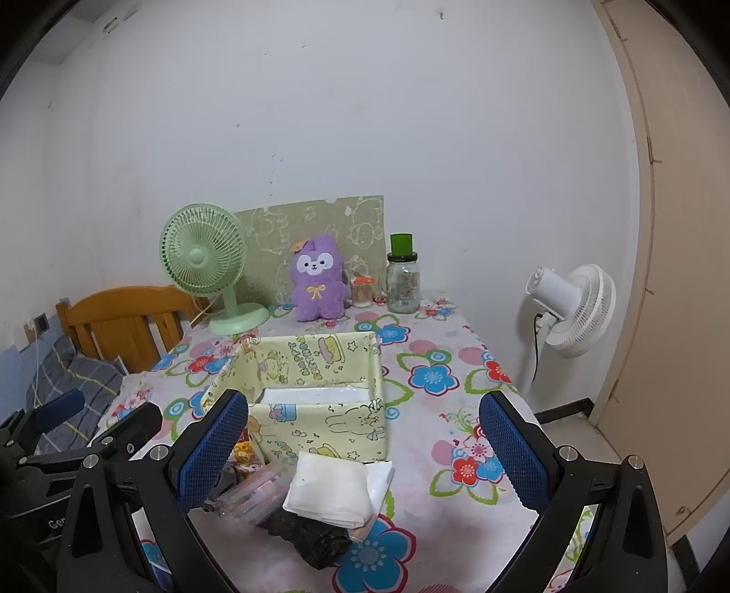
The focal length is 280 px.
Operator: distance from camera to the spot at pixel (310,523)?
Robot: Around 19.5 cm.
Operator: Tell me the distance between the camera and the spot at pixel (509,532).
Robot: Around 18.4 cm.
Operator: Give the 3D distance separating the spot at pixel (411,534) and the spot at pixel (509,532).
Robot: Around 9.9 cm.
